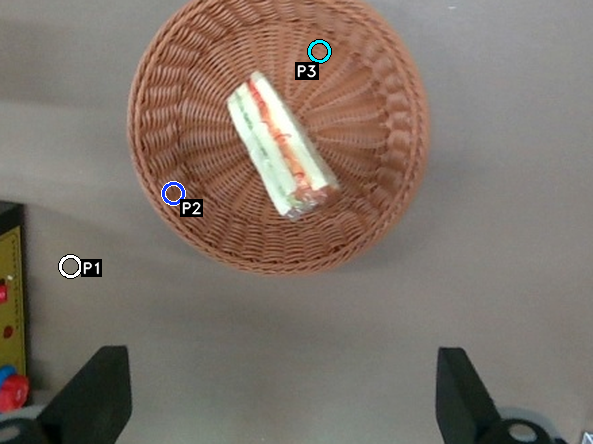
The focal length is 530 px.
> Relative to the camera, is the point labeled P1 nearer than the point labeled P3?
nope
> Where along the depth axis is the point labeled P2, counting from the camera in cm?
55.6
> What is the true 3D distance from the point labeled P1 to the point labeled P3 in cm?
38.0
